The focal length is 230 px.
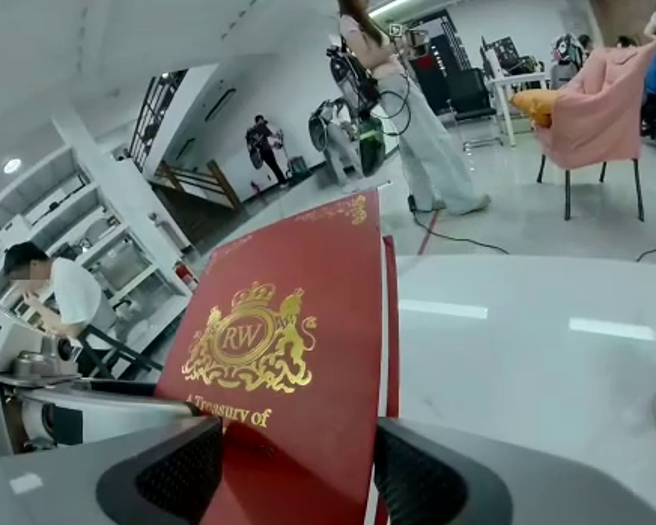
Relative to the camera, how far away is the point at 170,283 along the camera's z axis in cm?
208.3

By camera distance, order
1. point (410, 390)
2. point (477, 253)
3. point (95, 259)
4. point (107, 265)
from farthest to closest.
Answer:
point (95, 259) > point (107, 265) > point (477, 253) > point (410, 390)

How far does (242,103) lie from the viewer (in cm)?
423.8

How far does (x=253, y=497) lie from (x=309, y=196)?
4.027 metres

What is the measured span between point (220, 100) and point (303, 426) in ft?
19.396

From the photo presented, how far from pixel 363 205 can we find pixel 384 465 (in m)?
0.125

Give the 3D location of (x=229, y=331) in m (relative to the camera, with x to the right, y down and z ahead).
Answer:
(-0.054, 0.037, 0.112)

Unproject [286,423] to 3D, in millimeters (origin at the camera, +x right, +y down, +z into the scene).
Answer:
(-15, 64, 76)

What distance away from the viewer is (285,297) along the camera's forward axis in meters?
0.113

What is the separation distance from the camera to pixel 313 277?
11.4 cm

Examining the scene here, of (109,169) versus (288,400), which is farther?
(109,169)

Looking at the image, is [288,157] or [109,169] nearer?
[109,169]

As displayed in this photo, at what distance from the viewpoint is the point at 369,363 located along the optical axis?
0.081 m

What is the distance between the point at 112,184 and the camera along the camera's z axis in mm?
1540

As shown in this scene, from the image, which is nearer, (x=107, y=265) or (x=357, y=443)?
(x=357, y=443)

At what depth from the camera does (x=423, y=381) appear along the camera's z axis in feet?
0.775

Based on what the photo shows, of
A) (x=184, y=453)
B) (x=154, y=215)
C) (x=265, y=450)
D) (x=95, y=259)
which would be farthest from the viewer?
(x=154, y=215)

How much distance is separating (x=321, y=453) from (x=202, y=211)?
5.751m

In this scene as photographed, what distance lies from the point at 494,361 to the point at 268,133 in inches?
203.66

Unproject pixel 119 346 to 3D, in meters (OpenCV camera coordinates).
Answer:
(-1.202, 0.443, 0.931)

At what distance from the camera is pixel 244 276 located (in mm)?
133

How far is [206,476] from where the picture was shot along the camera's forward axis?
5.4cm

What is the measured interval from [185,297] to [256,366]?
2.221m
